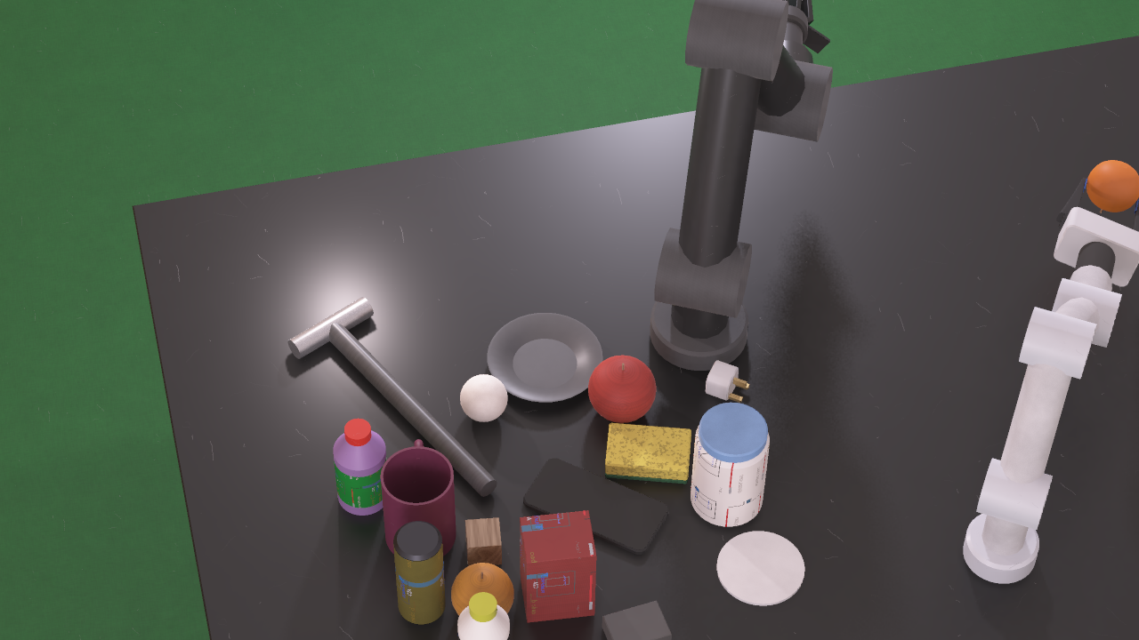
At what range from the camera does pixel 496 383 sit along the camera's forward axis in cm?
289.8

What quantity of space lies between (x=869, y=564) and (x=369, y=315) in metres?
0.690

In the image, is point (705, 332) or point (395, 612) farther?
point (705, 332)

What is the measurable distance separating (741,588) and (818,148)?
710 mm

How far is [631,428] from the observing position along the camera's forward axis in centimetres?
288.9

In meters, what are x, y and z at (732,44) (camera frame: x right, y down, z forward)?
(0.181, -0.307, 2.717)

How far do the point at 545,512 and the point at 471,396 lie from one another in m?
0.170

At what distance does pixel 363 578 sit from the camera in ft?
9.121

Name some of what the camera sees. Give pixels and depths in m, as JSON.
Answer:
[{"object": "jar", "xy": [730, 464], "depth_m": 2.738}, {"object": "cube", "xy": [483, 541], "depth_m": 2.767}]

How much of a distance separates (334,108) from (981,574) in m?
1.739

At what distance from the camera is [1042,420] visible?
105.02 inches

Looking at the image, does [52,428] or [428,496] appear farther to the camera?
[52,428]

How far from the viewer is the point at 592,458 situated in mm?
2893

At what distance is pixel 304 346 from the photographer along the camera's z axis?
116.95 inches

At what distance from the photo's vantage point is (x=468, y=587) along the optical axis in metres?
2.701

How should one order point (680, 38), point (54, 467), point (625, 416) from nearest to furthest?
point (625, 416) → point (54, 467) → point (680, 38)

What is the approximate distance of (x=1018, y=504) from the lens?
2.687 meters

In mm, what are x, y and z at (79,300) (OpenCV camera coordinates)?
(-773, -30, 3859)
